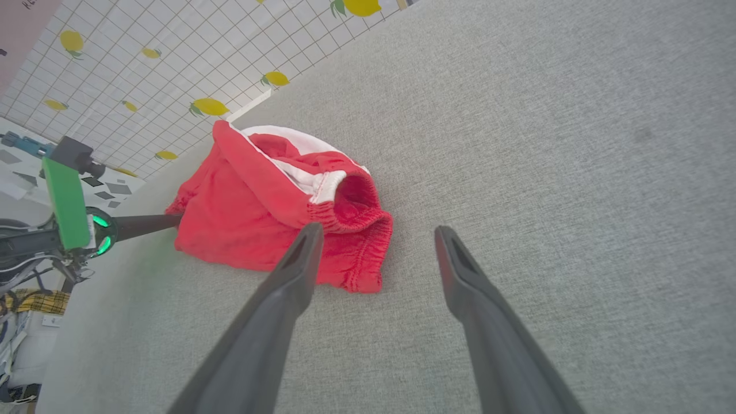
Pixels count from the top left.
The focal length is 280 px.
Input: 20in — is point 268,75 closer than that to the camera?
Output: No
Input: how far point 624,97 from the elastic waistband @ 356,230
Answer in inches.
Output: 6.9
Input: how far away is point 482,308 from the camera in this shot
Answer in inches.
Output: 2.9
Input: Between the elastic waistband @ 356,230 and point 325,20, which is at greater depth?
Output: point 325,20
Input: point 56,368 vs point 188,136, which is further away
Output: point 188,136
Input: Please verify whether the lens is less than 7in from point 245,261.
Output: No
